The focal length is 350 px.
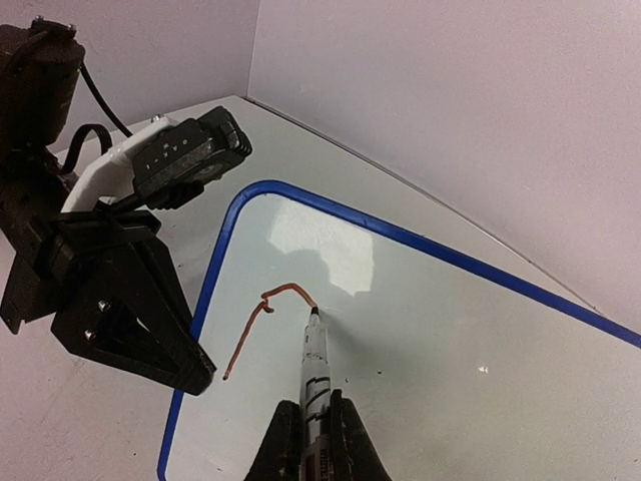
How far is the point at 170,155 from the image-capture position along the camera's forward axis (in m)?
0.133

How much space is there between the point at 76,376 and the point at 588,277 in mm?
695

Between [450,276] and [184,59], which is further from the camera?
[184,59]

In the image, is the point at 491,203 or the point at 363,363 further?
the point at 491,203

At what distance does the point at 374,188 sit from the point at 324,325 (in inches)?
16.32

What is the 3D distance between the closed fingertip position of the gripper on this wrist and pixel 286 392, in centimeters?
5.8

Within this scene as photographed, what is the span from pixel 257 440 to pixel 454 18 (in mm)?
568

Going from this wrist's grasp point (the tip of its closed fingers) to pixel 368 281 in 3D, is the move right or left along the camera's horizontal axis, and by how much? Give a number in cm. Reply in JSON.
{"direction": "right", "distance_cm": 1.9}

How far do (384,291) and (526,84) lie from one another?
1.512ft

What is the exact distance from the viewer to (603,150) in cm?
36.3

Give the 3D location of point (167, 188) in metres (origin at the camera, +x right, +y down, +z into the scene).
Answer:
(-0.064, -0.023, 0.141)

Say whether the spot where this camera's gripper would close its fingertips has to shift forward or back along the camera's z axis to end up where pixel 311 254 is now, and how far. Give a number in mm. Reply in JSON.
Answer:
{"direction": "forward", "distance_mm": 45}

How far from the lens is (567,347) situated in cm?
11.6

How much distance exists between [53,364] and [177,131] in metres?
0.250

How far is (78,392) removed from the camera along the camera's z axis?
0.222 metres

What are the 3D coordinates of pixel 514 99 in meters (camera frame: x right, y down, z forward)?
(0.298, -0.209, 0.425)

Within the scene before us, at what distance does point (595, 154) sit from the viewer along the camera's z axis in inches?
14.73

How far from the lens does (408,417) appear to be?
136 millimetres

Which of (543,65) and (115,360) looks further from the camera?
(543,65)

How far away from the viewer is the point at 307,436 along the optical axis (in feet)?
0.238

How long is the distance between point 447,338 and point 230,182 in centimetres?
40.2

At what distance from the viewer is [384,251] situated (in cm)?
13.2

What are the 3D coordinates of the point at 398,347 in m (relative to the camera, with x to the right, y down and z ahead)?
(0.035, 0.044, 0.134)

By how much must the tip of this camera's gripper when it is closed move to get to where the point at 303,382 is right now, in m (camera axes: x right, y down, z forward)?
(-0.005, -0.007, 0.008)

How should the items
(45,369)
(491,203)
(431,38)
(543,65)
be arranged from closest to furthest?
(45,369)
(543,65)
(431,38)
(491,203)

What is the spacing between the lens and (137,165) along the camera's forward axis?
0.136 metres

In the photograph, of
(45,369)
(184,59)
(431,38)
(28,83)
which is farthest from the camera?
(184,59)
